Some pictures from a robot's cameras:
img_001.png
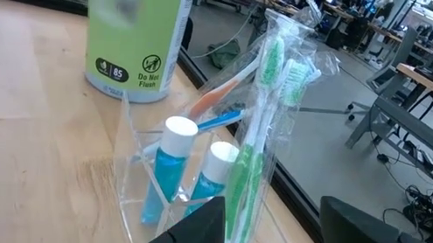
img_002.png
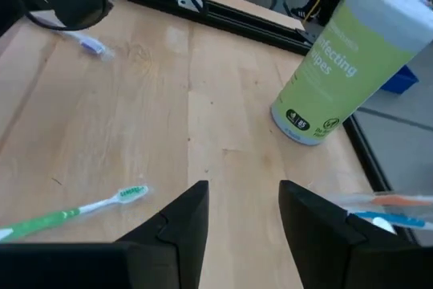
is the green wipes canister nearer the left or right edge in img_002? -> right
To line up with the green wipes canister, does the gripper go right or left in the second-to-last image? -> left
